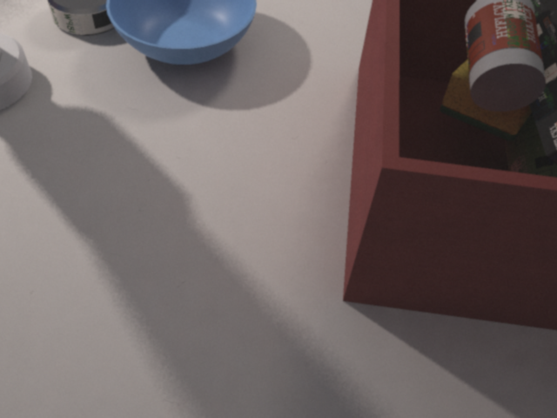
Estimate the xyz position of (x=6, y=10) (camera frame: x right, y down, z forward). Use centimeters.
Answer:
(-32.2, -23.4, 69.2)

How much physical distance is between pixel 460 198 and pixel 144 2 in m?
0.478

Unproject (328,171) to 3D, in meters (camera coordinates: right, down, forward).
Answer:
(0.049, -0.036, 0.567)

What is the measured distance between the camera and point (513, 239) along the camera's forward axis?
38.7 cm

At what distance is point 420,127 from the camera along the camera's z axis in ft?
1.988

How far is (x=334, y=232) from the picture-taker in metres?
0.524

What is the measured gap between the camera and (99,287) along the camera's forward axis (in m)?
0.480

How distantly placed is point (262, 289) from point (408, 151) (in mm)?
215

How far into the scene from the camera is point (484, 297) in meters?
0.450

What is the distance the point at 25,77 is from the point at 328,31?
0.344 meters

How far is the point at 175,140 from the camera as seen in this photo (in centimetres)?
58.2

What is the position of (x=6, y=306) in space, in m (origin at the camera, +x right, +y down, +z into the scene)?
(-0.217, 0.077, 0.466)

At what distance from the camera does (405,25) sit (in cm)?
60.0

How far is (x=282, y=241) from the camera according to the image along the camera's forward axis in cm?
51.6

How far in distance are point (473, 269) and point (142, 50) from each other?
396mm

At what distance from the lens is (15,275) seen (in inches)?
19.02

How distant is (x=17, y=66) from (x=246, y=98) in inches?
9.13

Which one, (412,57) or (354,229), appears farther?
(412,57)

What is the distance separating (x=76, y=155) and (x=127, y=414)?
0.854ft
